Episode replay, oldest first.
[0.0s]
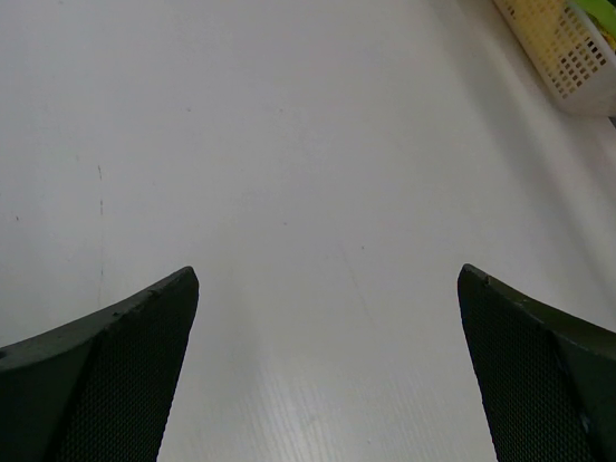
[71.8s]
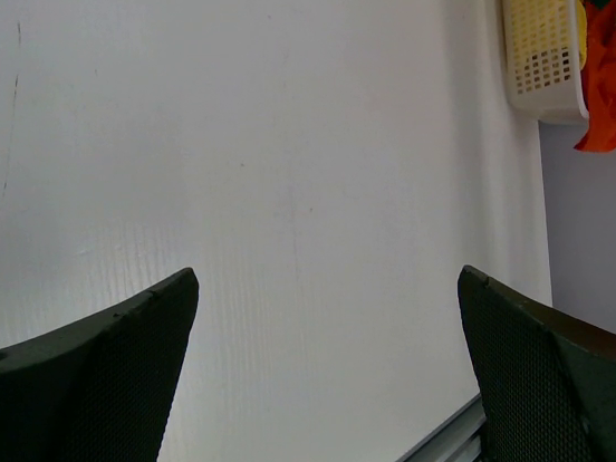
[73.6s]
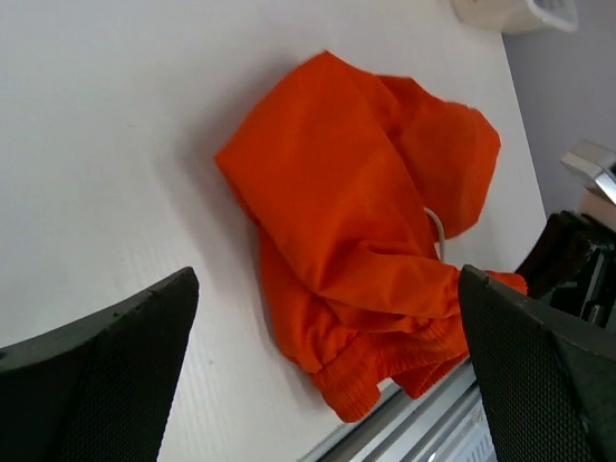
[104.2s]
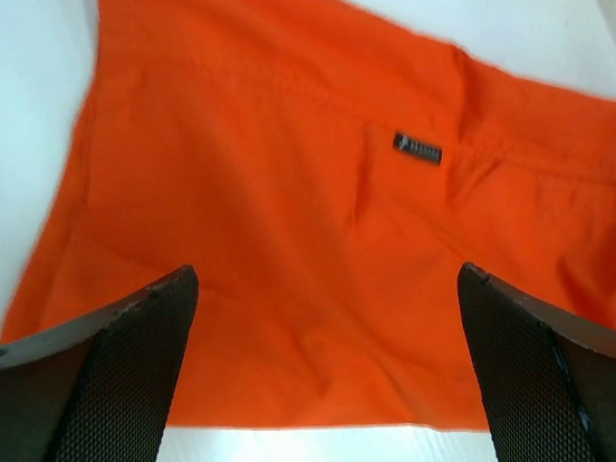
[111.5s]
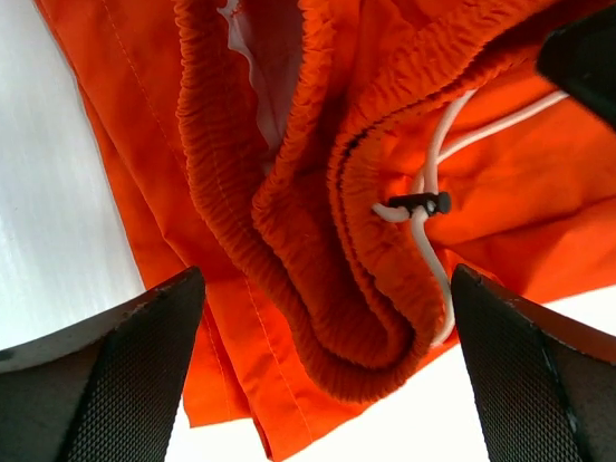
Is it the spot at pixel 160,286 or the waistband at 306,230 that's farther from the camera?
The waistband at 306,230

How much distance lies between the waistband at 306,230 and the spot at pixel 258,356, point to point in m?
0.065 metres

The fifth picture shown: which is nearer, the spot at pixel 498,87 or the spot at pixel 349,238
The spot at pixel 349,238

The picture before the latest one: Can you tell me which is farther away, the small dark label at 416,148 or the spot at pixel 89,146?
The small dark label at 416,148

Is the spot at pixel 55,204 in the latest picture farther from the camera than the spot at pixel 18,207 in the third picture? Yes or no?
No

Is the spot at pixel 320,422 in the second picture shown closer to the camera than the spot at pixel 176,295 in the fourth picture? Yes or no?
No

